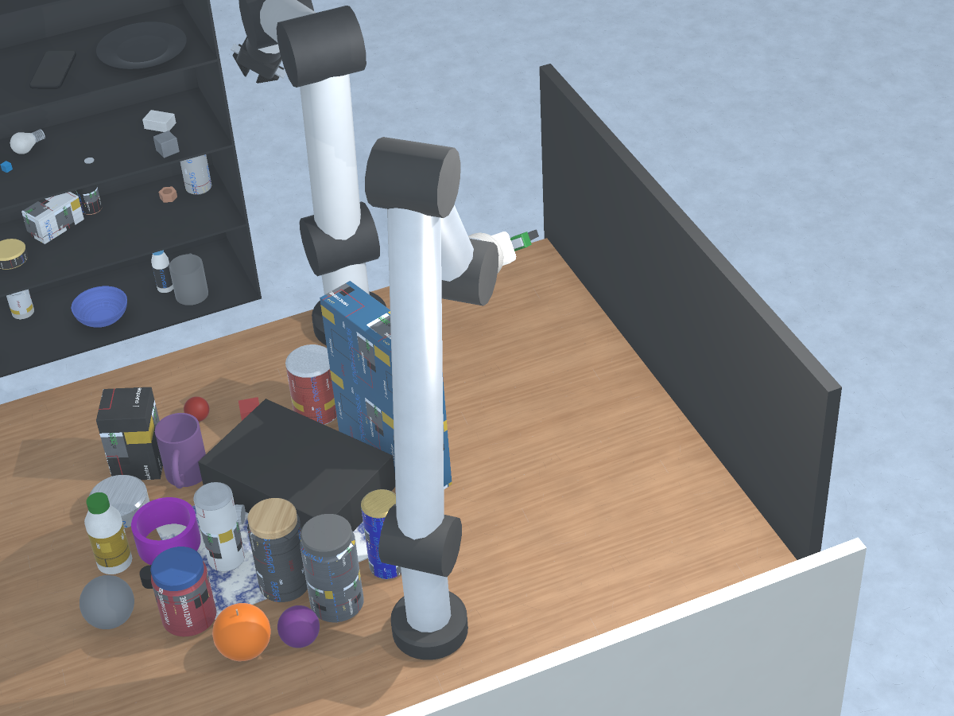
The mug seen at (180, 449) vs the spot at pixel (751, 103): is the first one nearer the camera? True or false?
True

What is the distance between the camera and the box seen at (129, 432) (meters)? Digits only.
2.45

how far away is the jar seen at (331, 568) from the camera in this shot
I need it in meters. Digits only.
2.21

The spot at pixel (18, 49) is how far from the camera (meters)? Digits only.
3.92

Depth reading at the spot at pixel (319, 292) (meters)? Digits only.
4.32

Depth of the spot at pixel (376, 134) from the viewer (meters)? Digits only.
4.86

